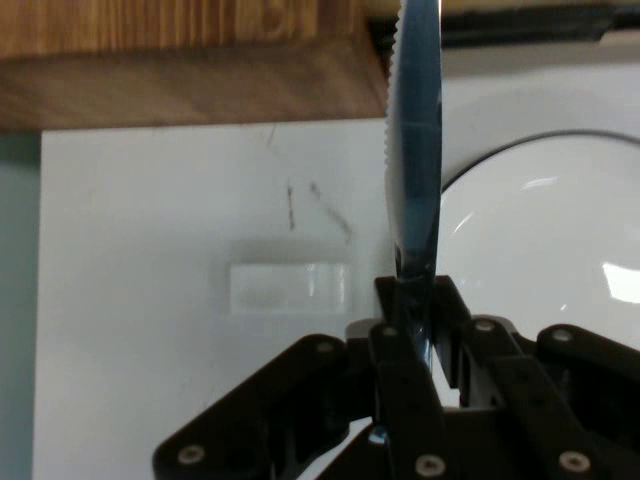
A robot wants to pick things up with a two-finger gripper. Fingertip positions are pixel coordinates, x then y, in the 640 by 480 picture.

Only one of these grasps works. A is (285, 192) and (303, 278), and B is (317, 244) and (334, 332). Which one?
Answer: B

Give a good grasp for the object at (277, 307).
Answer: [[289, 244], [289, 330]]

